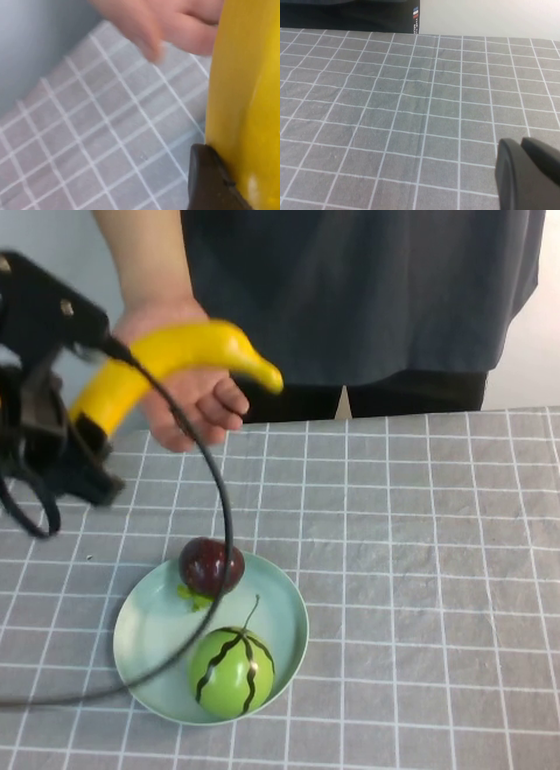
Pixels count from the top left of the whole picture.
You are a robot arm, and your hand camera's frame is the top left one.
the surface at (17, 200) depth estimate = 17.1 inches
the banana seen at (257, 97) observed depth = 3.3 inches
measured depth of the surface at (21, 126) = 18.1 inches
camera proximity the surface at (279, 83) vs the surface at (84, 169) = the surface at (279, 83)
